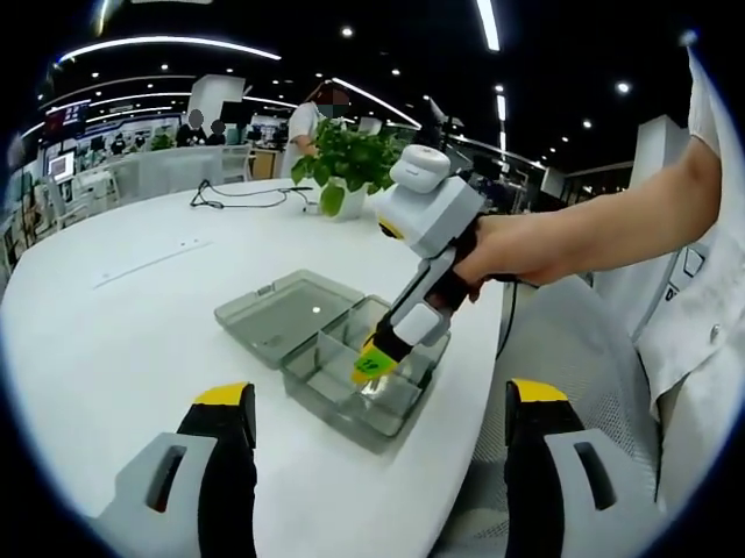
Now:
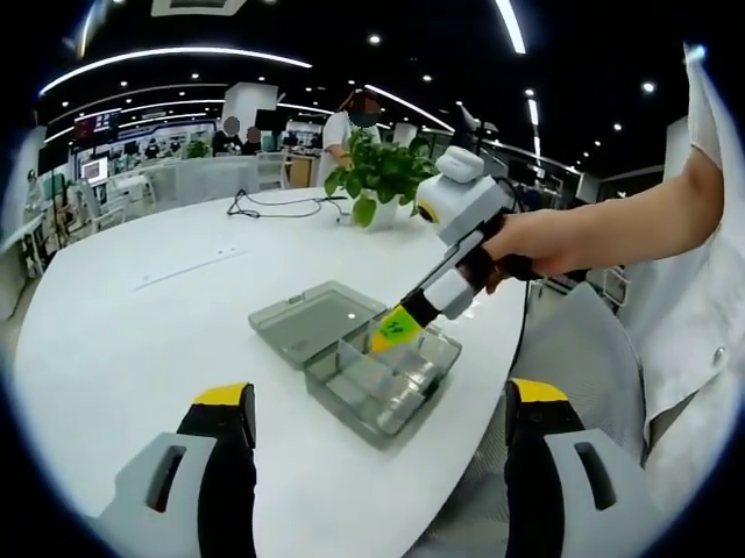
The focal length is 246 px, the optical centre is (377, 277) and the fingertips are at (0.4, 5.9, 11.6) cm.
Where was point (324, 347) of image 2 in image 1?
[302, 341]
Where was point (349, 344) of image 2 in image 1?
[329, 336]
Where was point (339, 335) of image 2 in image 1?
[317, 327]
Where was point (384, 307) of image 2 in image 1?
[362, 296]
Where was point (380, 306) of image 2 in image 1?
[357, 295]
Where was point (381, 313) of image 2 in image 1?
[359, 302]
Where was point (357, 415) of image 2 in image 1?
[346, 415]
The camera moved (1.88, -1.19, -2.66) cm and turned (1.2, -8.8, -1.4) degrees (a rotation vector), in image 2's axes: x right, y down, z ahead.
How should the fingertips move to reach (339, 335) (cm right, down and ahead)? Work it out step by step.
In image 1: (317, 327)
Lens distortion: too large to triangulate
Depth ≈ 30.1 cm
Right of the camera ≈ -4.8 cm
Down from the camera ≈ 7.3 cm
From the fingertips = (right, down, depth) - fingertips = (-4.8, 7.3, 30.1) - (0.4, 5.9, 11.6) = (-5.2, 1.4, 18.5) cm
Between the fingers? no
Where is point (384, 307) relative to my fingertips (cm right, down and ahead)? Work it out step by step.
In image 1: (362, 296)
Lens distortion: small
Corrected for the turn = (362, 296) rotated by (-1.2, 8.8, 1.4) degrees = (399, 301)
Disparity in x = 399 - 384 = 15 px
Pixels from centre = 399 - 377 = 22 px
Depth = (focal length * move right - pixels from centre * move ahead) / disparity = (246 * 1.88 - 22 * (-2.66)) / 15 = (462.48 - (-58.52)) / 15 = 521 / 15 = 34.7 cm
Right of the camera = (x - centre x) * depth / focal length = (384 - 377) * 34.7 / 246 = 1.0 cm
Down from the camera = (y - centre y) * depth / focal length = (307 - 277) * 34.7 / 246 = 4.2 cm
From the fingertips = (right, down, depth) - fingertips = (1.0, 4.2, 34.7) - (0.4, 5.9, 11.6) = (0.6, -1.7, 23.1) cm
Between the fingers? no
